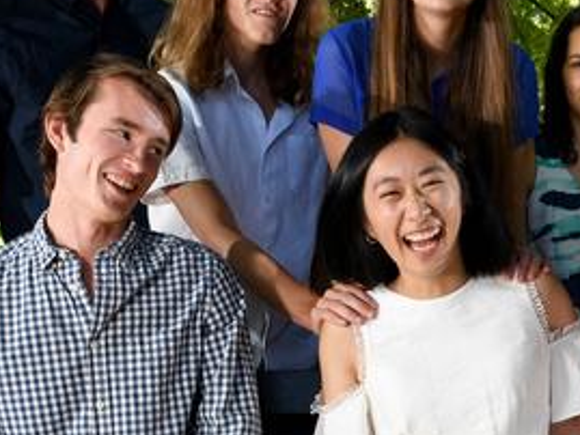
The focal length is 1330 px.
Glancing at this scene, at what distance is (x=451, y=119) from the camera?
3878 mm

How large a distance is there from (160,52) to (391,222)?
1.17 meters

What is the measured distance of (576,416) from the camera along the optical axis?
3.37m

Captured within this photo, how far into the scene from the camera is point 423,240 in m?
3.28

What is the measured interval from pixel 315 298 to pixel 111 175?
0.71 m

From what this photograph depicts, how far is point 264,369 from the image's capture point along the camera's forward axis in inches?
153

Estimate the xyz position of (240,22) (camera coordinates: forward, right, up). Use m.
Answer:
(4.07, -0.15, 0.59)

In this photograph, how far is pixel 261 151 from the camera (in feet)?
13.4

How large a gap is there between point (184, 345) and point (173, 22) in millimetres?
1198

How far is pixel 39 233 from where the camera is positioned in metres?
3.39

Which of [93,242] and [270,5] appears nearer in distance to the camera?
[93,242]

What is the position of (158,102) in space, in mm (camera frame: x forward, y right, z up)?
(3395, -330, 291)

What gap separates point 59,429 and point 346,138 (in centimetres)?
117

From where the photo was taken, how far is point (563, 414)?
337 centimetres

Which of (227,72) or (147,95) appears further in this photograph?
(227,72)

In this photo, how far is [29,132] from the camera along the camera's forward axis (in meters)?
4.12

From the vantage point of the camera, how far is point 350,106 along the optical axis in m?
3.85

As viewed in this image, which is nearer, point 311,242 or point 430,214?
point 430,214

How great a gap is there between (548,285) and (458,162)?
0.40 metres

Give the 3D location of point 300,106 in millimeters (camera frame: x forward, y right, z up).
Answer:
(4147, 34, 346)

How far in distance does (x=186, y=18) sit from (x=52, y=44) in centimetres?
44
